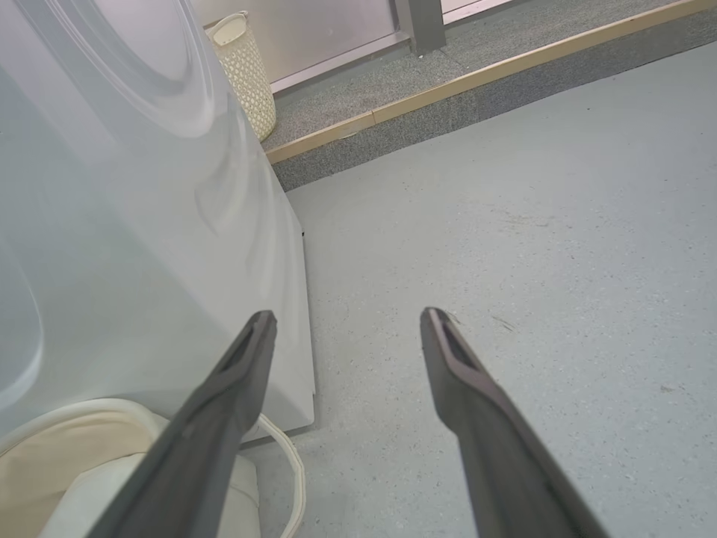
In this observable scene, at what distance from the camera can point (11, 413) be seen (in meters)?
0.345

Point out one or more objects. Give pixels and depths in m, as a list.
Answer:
- cream woven bin (244, 74): 0.779 m
- washing machine (132, 261): 0.248 m

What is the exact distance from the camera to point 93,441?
37.0 cm

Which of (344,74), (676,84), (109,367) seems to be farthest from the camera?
(344,74)

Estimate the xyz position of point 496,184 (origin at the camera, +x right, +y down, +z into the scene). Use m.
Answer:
(0.264, -0.161, 0.714)

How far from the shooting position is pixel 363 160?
910 mm

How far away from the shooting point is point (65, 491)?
0.393 meters

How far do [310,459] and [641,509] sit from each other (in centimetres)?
34.0

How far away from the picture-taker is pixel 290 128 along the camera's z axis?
0.900 meters

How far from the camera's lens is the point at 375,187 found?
0.830 meters

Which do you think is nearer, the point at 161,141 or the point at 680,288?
the point at 161,141

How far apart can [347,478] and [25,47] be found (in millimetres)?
464

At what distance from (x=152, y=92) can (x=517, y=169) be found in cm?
63.9

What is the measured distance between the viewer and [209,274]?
0.313 m

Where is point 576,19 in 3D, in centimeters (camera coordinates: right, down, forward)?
(50.7, -58.1, 84.6)

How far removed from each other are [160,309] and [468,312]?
40.1 centimetres

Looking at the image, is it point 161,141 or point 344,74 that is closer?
point 161,141

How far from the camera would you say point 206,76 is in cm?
47.0
